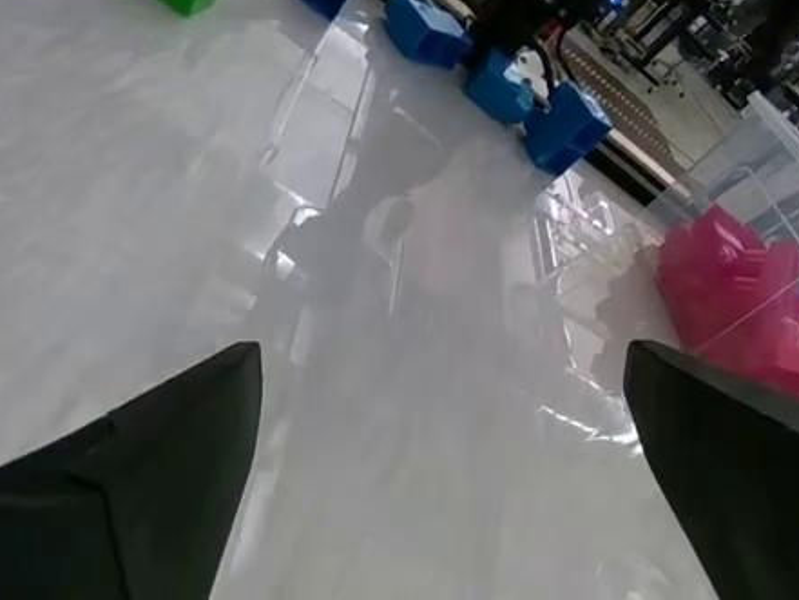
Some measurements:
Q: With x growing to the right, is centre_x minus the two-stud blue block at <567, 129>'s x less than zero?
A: Yes
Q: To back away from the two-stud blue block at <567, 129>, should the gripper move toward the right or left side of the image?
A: Left
